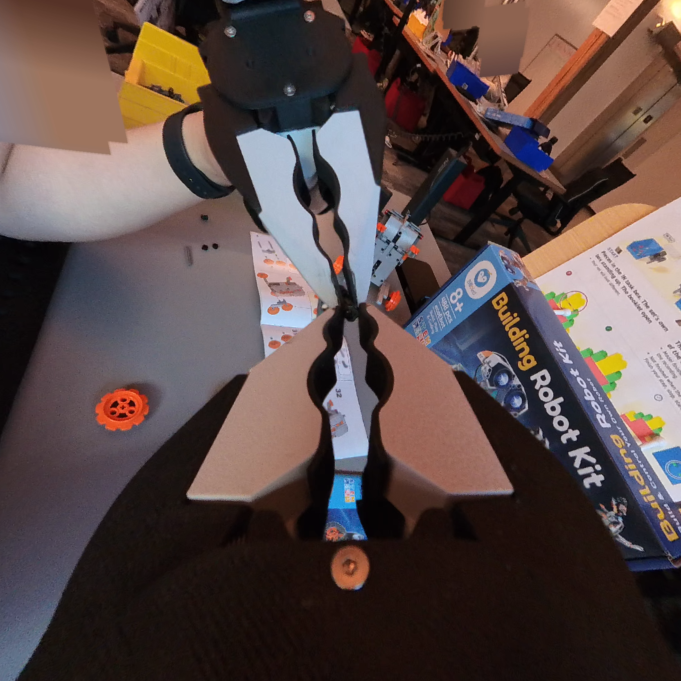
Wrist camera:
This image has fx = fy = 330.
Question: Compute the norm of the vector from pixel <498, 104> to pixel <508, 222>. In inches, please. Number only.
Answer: 40.6

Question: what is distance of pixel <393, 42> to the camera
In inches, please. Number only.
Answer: 112.0

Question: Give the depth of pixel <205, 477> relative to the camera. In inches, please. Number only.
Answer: 2.7

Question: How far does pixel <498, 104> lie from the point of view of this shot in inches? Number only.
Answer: 89.1

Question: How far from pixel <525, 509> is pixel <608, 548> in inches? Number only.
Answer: 0.5

